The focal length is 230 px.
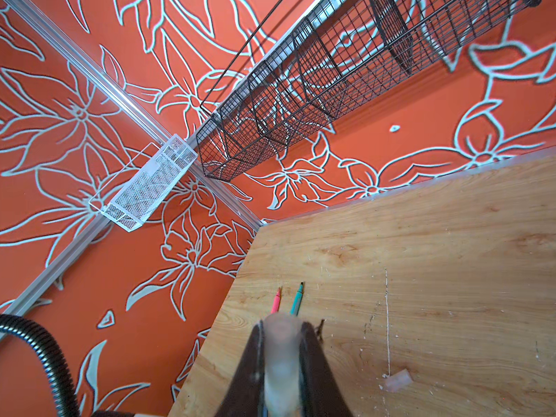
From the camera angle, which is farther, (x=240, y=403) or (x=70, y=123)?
(x=70, y=123)

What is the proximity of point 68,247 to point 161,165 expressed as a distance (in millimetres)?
282

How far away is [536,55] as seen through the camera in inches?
12.67

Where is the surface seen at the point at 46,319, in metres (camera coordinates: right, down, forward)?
(-0.533, 0.238, 0.554)

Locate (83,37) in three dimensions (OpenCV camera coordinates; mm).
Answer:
(-528, -438, 633)

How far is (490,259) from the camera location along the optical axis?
13.44 inches

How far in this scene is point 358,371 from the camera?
1.235ft

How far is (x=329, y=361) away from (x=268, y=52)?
54.0 centimetres

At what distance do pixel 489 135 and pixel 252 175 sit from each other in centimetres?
60.3

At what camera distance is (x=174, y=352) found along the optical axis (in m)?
0.713

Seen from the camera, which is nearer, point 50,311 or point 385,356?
point 385,356

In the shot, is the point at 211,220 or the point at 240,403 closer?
the point at 240,403

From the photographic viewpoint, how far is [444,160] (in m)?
0.486

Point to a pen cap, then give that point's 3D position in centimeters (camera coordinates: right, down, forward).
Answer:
(280,360), at (0.1, 5.0, 8.4)

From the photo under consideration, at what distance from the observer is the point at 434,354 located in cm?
32.3

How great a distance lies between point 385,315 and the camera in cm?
39.9

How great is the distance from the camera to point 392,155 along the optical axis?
0.526 metres

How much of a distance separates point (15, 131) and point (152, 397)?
0.728 meters
